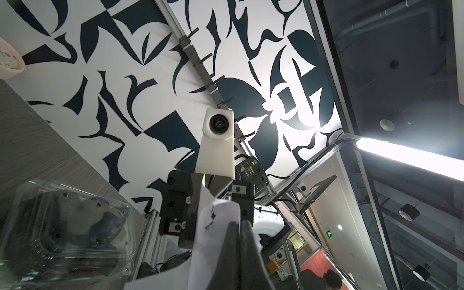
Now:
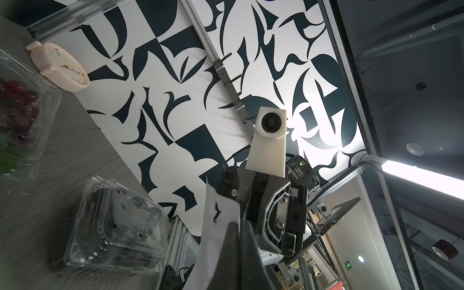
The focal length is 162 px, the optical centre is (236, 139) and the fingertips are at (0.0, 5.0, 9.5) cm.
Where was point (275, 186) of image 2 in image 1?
[218, 187]
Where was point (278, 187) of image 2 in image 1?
[221, 188]
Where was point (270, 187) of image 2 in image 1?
[213, 188]
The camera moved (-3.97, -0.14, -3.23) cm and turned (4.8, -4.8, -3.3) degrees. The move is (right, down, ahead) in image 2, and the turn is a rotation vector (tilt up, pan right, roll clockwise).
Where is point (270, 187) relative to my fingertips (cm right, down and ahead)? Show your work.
Same point in image 1: (213, 188)
Lens distortion: small
With the camera's turn undone = (213, 188) rotated by (-4.8, 4.8, 3.3) degrees = (223, 202)
Disparity in x = 223 - 270 = -47 px
Pixels from centre = 223 - 236 = -13 px
Depth = (focal length * move right - pixels from centre * move ahead) / disparity = (162 * (-3.97) - (-13) * (-3.23)) / (-47) = (-643.14 - 41.99) / (-47) = -685.13 / (-47) = 14.6 cm
Right of the camera ~ 3.1 cm
Down from the camera ~ 4.0 cm
Offset = (right, down, depth) - fingertips = (3.1, 4.0, 14.6) - (0.0, 5.0, 9.5) = (3.1, -1.0, 5.1) cm
Would closing now pinch that exact spot? no
